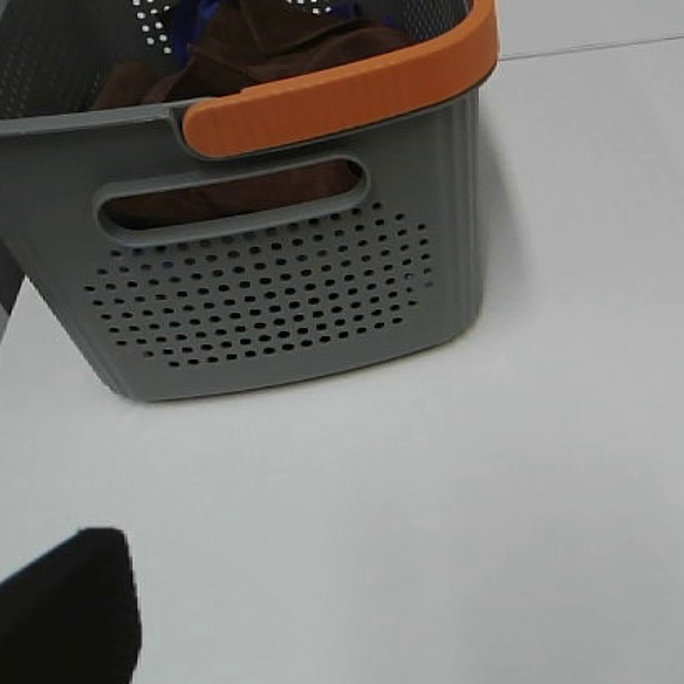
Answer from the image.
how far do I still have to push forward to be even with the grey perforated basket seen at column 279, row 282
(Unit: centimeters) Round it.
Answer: 30 centimeters.
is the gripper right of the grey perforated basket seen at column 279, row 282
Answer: Yes.
